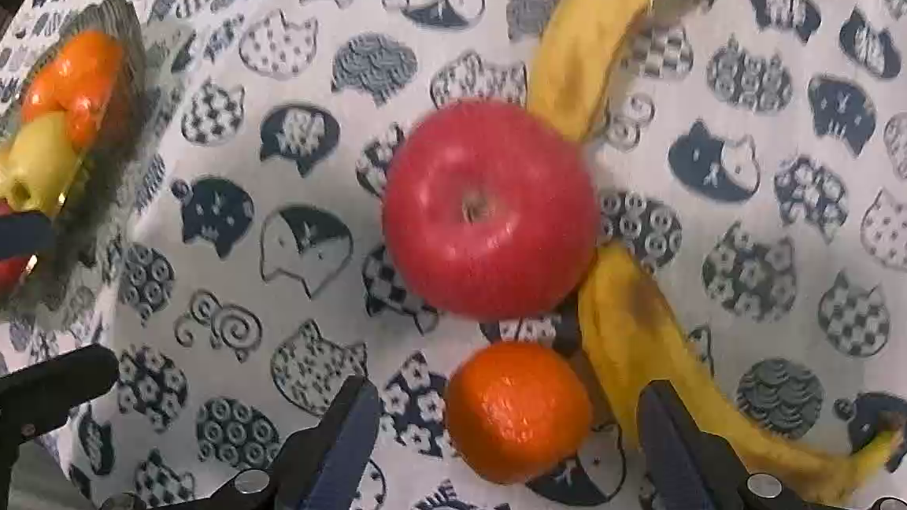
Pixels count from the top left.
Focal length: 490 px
What does the apple at pixel (492,206) measure across? Measure in inches. Number only.
2.6
gripper aperture needed for the orange fruit at pixel (518,408)? Measure in inches. Number only.
1.7
